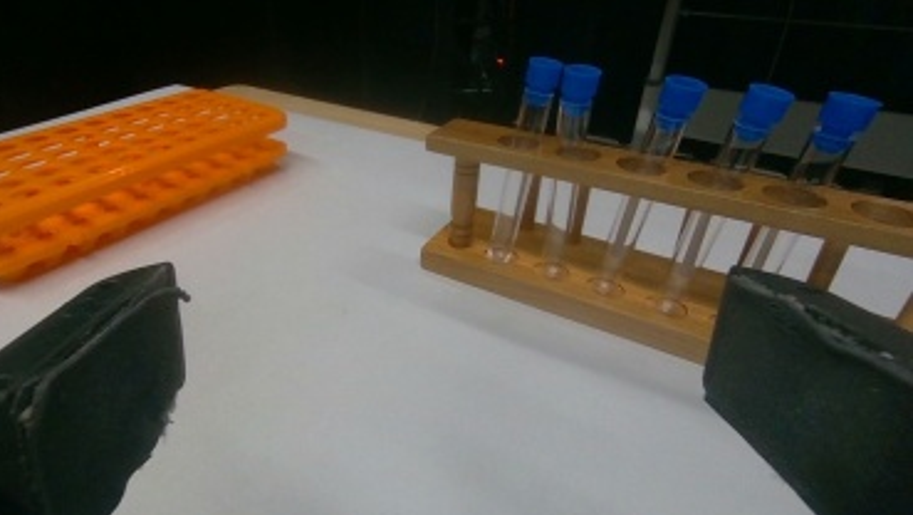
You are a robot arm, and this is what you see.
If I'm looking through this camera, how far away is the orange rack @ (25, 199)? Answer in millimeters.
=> 311 mm
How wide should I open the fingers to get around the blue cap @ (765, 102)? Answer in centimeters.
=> 1.5 cm
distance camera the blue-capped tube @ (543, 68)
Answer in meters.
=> 0.252 m
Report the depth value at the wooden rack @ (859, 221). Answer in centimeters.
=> 20.5 cm
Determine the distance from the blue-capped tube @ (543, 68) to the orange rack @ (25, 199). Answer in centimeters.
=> 29.5 cm
